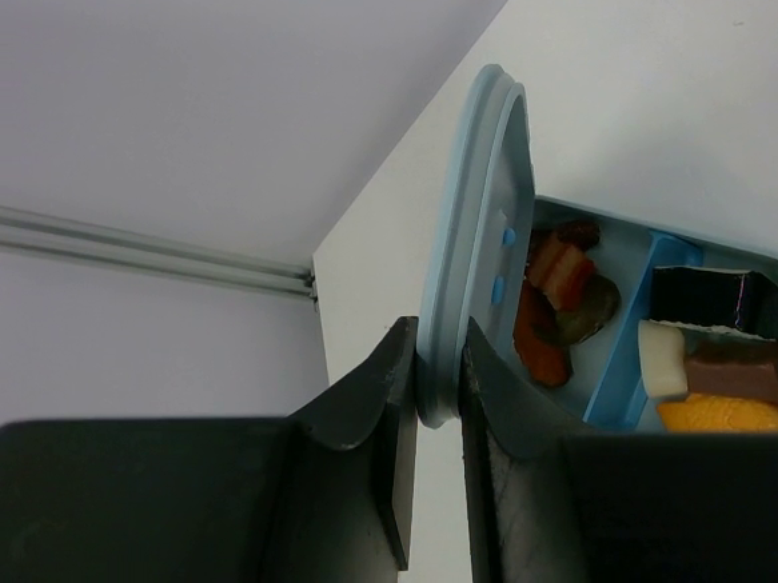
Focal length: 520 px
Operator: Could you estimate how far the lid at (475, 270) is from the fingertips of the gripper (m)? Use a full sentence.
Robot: The Euclidean distance from the gripper fingertips to the lid at (475, 270) is 0.035 m.
